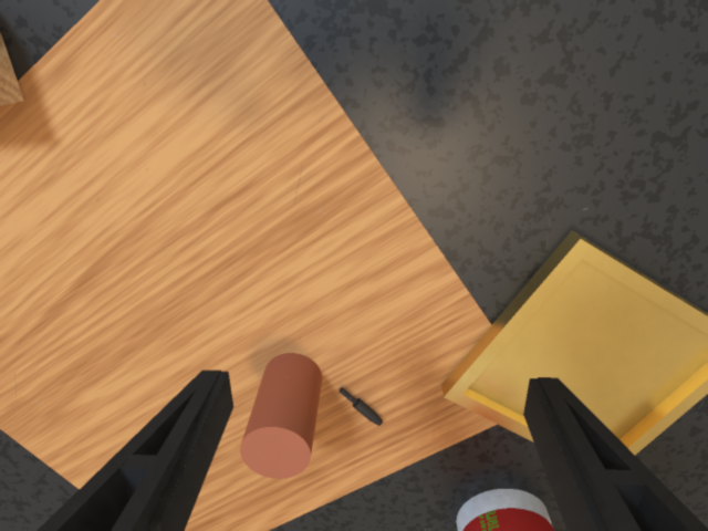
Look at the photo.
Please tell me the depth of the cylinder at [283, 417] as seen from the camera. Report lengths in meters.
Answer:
The cylinder at [283, 417] sits about 0.243m away.
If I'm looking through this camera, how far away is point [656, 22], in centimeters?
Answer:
Around 20.9cm.
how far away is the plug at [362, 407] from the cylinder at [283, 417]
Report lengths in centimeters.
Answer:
I get 7.0cm.
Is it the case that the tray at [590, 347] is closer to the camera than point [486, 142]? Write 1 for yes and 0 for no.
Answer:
0
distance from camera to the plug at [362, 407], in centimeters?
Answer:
That's 29.9cm.
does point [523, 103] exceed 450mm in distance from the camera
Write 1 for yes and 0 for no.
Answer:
0
